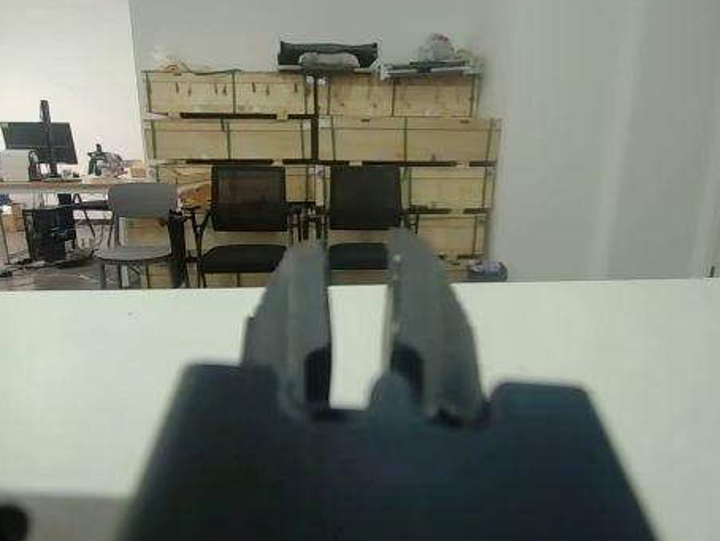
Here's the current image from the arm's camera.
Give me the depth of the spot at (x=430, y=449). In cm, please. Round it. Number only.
5
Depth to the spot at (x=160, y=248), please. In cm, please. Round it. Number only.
241
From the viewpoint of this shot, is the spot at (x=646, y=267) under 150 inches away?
yep
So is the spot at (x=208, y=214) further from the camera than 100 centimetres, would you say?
yep
